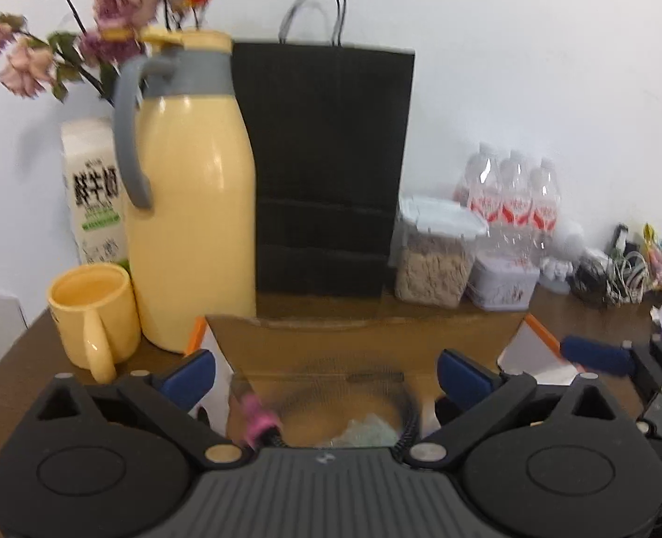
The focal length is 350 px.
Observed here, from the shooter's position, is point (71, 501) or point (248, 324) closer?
point (71, 501)

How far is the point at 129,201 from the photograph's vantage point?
272 millimetres

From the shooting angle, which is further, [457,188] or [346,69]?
[457,188]

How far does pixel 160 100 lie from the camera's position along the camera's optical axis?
24.8 cm

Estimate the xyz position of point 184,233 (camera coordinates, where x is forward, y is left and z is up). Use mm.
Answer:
(287, 129, 31)

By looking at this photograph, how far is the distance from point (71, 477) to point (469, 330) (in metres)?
0.34

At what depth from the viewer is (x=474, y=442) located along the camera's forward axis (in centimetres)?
6.3

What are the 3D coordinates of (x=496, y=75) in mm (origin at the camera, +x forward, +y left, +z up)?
(460, -270, 315)

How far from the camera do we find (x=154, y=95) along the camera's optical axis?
24.9cm

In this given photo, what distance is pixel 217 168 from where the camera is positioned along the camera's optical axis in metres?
0.28

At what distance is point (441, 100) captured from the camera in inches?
18.92

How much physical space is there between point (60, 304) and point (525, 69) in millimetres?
736

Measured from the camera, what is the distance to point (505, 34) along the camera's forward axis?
42.7 cm

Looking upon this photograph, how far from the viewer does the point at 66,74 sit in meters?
0.28

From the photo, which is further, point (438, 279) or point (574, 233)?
point (574, 233)

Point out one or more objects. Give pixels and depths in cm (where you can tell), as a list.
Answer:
- milk carton [93, 192]: 34.1 cm
- open cardboard box [367, 345]: 31.8 cm
- yellow thermos jug [193, 196]: 27.8 cm
- black paper bag [329, 169]: 41.4 cm
- coiled black braided cable [394, 402]
- yellow mug [93, 314]: 25.8 cm

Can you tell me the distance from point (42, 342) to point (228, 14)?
0.51 m

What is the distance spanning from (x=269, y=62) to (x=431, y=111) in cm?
26.0
